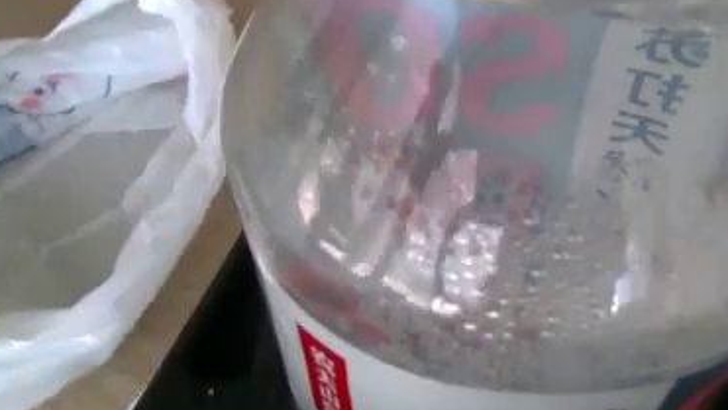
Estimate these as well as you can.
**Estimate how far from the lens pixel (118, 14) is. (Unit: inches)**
16.4

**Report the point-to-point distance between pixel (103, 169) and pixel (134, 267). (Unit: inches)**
5.0

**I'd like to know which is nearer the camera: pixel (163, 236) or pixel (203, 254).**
pixel (163, 236)

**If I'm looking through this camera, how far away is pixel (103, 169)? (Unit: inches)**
16.7

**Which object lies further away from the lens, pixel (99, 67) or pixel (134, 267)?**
pixel (99, 67)

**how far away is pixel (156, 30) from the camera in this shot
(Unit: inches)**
16.1

